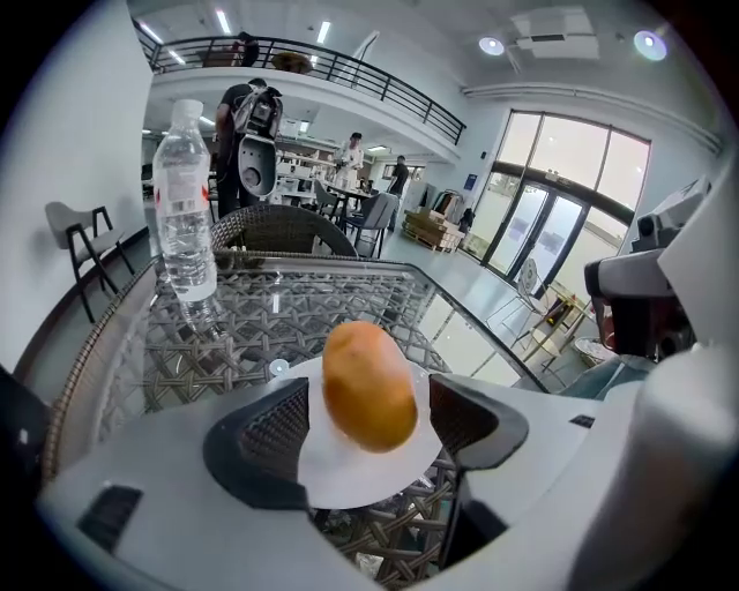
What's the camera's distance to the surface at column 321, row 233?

0.66 metres

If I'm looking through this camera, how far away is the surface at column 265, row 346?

0.17 metres

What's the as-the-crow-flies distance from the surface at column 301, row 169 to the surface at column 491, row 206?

4.41 metres

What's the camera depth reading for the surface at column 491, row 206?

3.55 metres

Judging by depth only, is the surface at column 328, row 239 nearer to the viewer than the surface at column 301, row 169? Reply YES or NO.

YES

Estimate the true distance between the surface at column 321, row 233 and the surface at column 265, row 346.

0.58 metres

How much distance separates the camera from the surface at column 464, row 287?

2.49 metres

